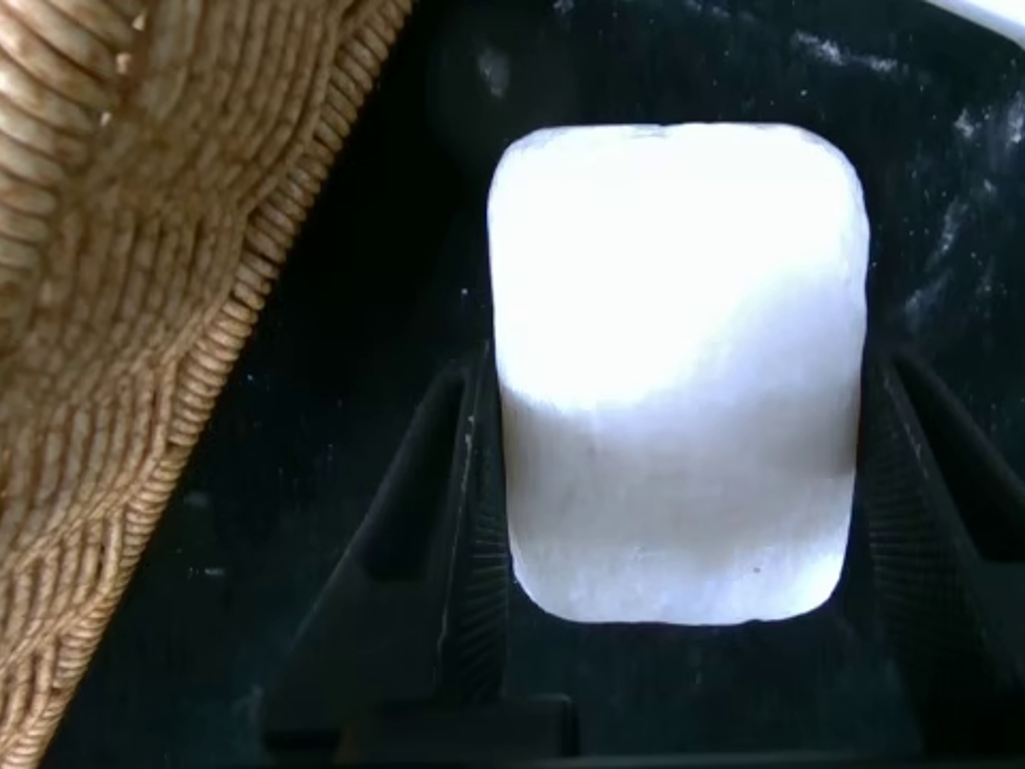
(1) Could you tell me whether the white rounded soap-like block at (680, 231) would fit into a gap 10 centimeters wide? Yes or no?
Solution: yes
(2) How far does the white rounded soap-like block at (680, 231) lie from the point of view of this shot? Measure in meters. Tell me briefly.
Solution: The camera sees the white rounded soap-like block at (680, 231) at a depth of 0.099 meters.
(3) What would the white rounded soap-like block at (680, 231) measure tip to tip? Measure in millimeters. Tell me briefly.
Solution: The maximum extent of the white rounded soap-like block at (680, 231) is roughly 77 millimeters.
